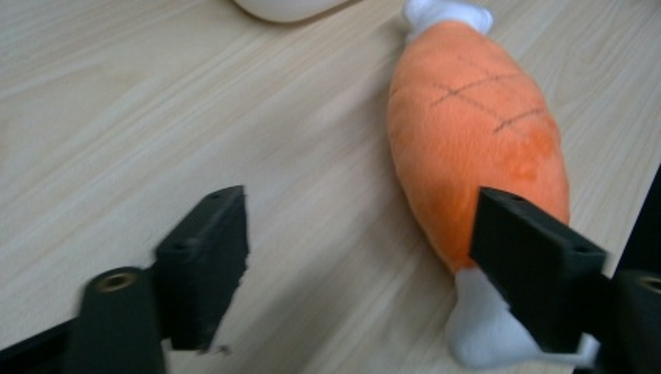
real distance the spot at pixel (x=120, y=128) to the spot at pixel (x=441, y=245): 15 cm.
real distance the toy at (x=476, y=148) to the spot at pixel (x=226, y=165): 11 cm.
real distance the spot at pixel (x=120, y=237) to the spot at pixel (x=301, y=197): 8 cm.
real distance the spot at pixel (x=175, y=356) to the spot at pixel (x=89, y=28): 17 cm.
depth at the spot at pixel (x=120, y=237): 14 cm.
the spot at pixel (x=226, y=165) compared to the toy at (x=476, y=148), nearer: The toy at (x=476, y=148).
